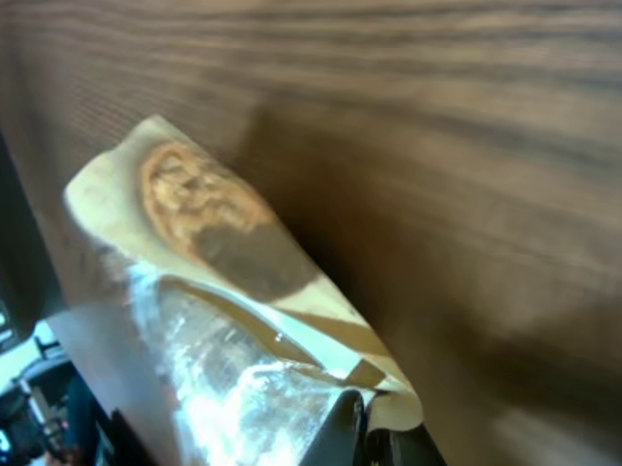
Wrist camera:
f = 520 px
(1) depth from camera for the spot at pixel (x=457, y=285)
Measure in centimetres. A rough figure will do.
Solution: 9 cm
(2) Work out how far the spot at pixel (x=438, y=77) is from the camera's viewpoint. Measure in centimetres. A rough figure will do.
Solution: 8 cm
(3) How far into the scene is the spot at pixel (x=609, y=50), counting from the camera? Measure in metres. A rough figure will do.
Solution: 0.06 m
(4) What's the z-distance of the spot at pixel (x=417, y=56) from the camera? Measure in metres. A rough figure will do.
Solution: 0.08 m
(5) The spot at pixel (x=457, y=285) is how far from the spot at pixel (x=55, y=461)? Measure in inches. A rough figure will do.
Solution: 90 in
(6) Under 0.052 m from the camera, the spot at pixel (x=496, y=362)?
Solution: no
